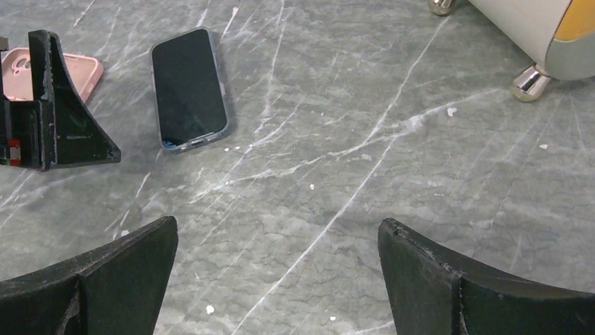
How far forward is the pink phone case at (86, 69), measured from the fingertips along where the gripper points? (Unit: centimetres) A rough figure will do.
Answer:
approximately 29 cm
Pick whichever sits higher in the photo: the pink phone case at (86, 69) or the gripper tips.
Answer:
the pink phone case at (86, 69)
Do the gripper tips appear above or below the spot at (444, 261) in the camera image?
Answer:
above
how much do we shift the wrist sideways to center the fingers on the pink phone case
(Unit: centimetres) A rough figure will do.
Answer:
left: 24 cm
